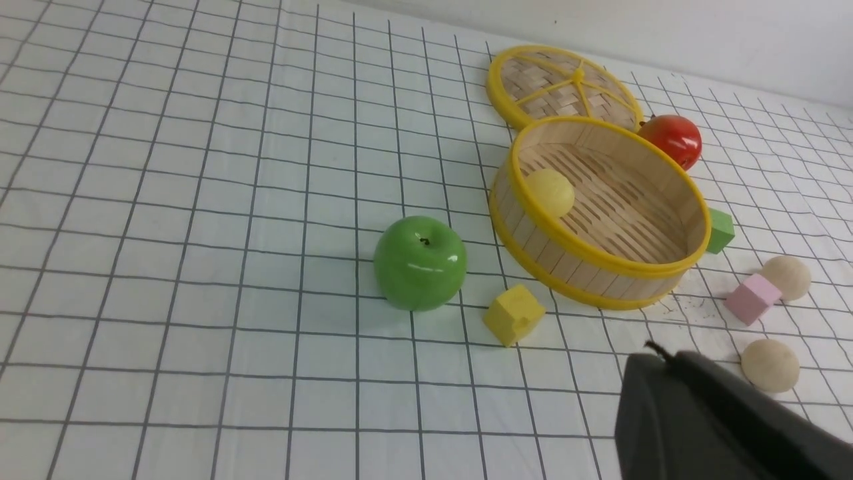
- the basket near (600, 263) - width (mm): 201
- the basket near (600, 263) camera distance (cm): 54.6
